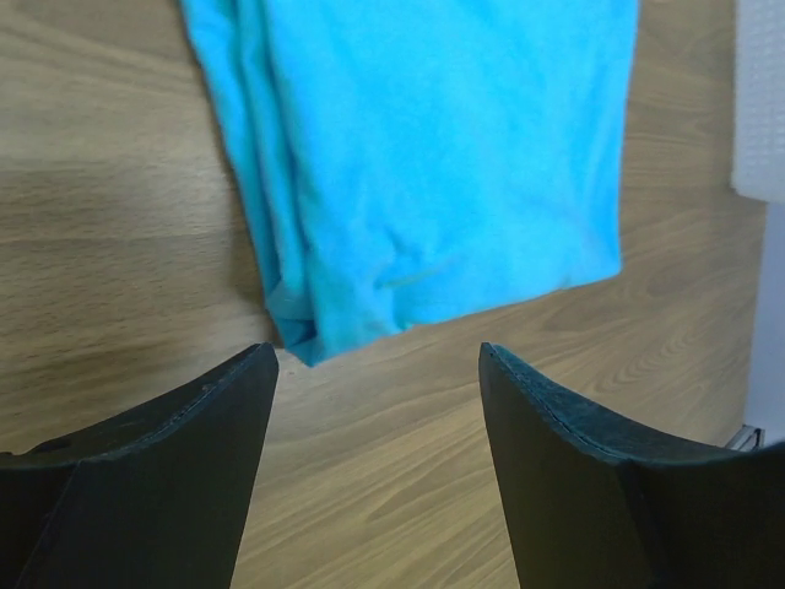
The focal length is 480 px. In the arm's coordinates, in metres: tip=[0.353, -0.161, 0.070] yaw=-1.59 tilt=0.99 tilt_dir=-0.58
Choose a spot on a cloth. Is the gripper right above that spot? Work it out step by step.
Cloth: at (423, 147)
Where the gripper would land: (317, 337)
Error right in the image ≈ 0.046 m
Error up in the image ≈ 0.074 m
Image right, in the arm's axes = (cos(yaw), sin(yaw)) = (cos(-1.59), sin(-1.59)) = (-0.019, -1.000)
Image up, in the arm's axes = (-sin(yaw), cos(yaw)) = (1.000, -0.019)
Move = error right · image right + error up · image up = 0.046 · (-0.019, -1.000) + 0.074 · (1.000, -0.019) = (0.073, -0.047) m
Goal = tip + move = (0.353, -0.161) + (0.073, -0.047) = (0.426, -0.208) m
Length of the move = √(0.073² + (-0.047)²) = 0.087 m
Lined up (within 0.02 m)? 0.087 ≥ 0.02, so no
